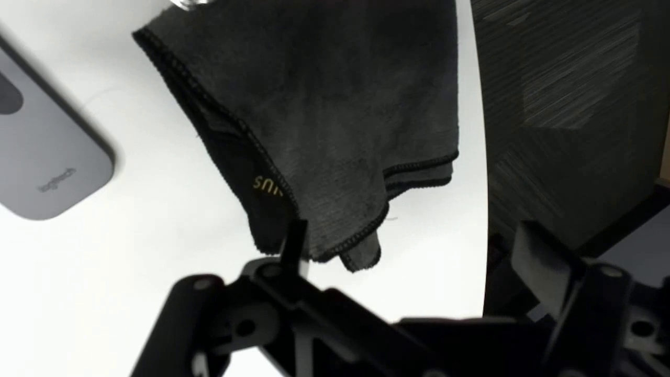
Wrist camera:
Prompt: Report the depth value at pixel <99, 351>. Use centimetres. Leave out the unit.
Response: 21.4

Prompt: Which of pixel <464, 308> and pixel <87, 325> is at the greater distance from the camera?
Response: pixel <464, 308>

Prompt: Distance of pixel <464, 308> relative to pixel <74, 335>? Use centimetres. Leave out the unit.
Response: 30.7

Prompt: How far away from the viewer does pixel <387, 243> sit? Use centimetres. Leave out the unit.
Response: 28.3

